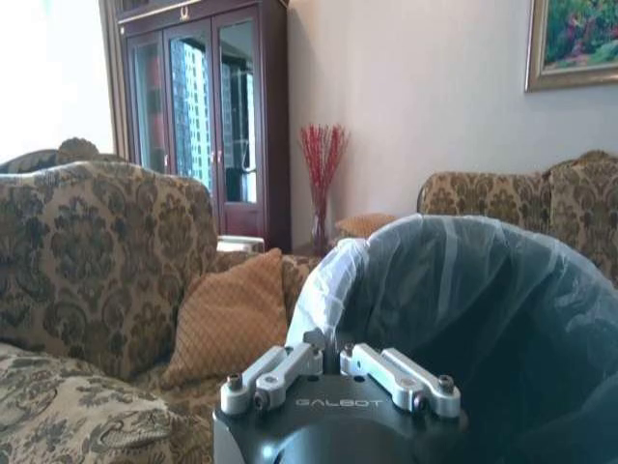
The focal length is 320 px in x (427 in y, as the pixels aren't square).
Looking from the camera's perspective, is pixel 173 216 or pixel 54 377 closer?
pixel 54 377

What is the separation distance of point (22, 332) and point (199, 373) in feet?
1.47

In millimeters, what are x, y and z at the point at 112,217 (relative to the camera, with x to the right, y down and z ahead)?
(-667, -38, 1039)

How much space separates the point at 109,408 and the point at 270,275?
771 millimetres

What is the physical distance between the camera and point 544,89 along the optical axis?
2057 millimetres

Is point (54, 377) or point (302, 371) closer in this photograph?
point (302, 371)

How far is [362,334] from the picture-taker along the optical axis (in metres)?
0.23

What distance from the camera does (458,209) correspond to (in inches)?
72.53

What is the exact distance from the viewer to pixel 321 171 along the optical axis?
8.106 ft

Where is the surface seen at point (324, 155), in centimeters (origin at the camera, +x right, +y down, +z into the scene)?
(9.4, -47.4, 253.6)

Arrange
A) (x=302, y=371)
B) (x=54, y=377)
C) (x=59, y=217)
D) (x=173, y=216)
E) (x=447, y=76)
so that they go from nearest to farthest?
(x=302, y=371), (x=54, y=377), (x=59, y=217), (x=173, y=216), (x=447, y=76)

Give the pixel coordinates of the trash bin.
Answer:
(473, 309)

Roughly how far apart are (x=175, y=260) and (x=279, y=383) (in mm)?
1236

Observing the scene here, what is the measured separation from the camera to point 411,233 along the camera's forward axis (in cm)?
24.9

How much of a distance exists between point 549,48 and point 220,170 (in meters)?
2.40

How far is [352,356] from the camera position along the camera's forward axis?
165mm

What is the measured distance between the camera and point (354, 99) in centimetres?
250.6

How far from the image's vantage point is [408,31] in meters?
2.31
